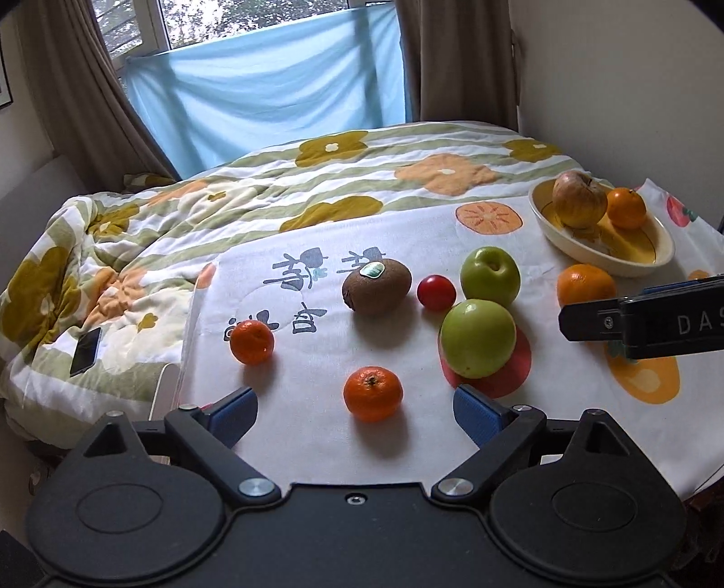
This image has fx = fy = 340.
(1) Guess how far the phone near [85, 352] is from the lens. Round it. Tell me briefly.
Solution: About 57 cm.
(2) I'd like the distance from the camera to the kiwi near [376, 286]. Round it. Tell me briefly.
Solution: I'd estimate 27 cm.
(3) How far does the camera sit from the flowered quilt near [316, 180]? Round it. Tell me briefly.
Solution: Looks like 95 cm.
(4) What depth does the camera see the small mandarin near [373, 394] at? Round it. Tell me briefly.
Solution: I'd say 21 cm.
(5) Compare the cherry tomato near [435, 293] with the white printed cloth near [316, 452]: which one is closer to the camera? Tell me briefly.
Solution: The white printed cloth sits closer.
(6) Need to know if the point at [255, 561] is further from the camera than the point at [142, 173].
Solution: no
